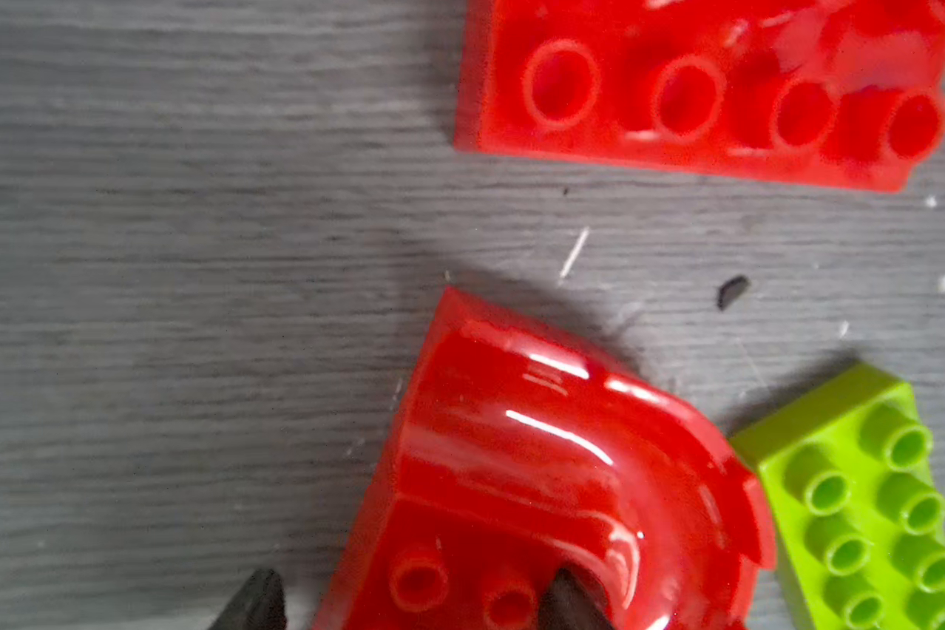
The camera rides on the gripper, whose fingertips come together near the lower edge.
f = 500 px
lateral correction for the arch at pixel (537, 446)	right
